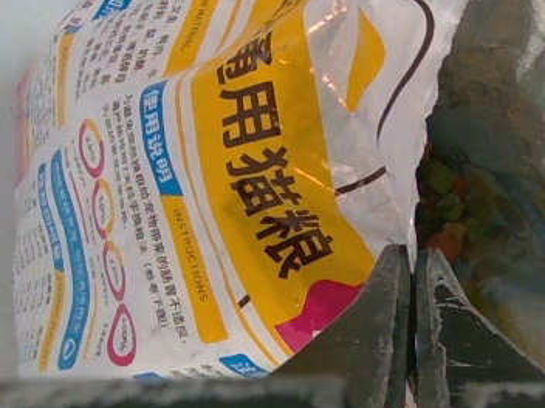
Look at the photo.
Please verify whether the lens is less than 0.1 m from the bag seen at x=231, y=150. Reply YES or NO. NO.
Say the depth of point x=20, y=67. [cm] About 43.1 cm.
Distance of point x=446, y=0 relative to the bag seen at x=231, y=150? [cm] Approximately 7.4 cm.
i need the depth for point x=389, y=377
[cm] Its depth is about 8.0 cm.
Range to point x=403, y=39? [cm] The depth is 14.7 cm.
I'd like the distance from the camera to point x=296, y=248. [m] The depth is 0.173 m.
